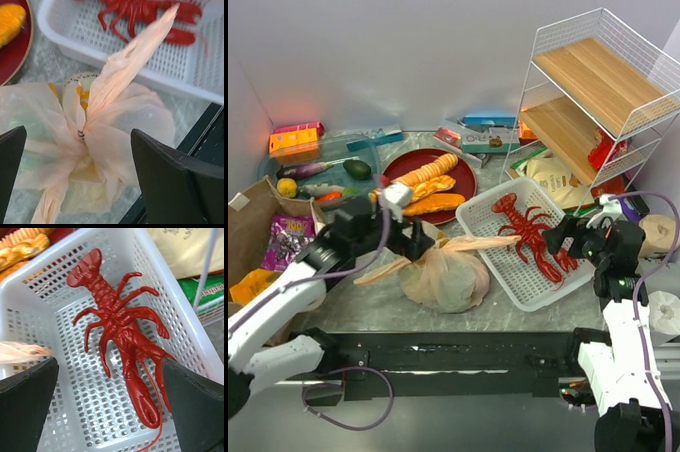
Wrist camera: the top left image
The Euclidean distance from the gripper fingertips to the bag @ <112, 141> is 6.7 centimetres.
